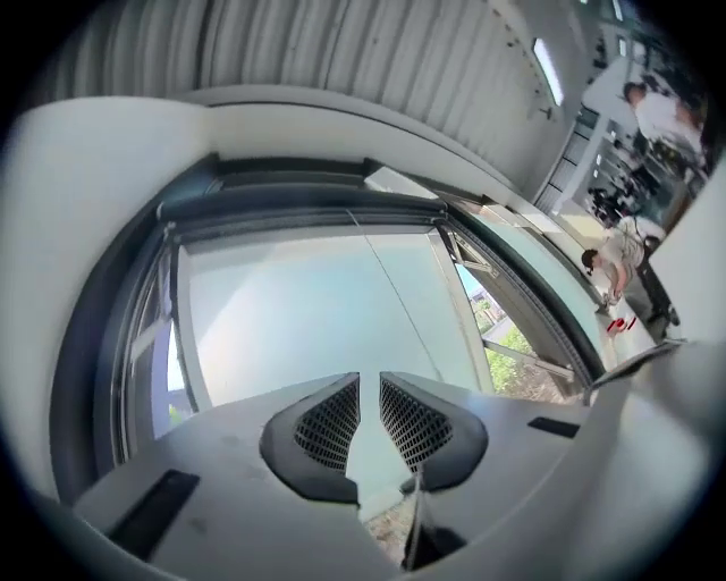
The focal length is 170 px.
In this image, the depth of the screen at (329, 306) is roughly 399 mm.
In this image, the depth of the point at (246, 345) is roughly 299 mm.
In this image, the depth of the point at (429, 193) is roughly 629 mm.
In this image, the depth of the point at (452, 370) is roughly 494 mm.
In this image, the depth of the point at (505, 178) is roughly 1814 mm.
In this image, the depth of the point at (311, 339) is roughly 358 mm.
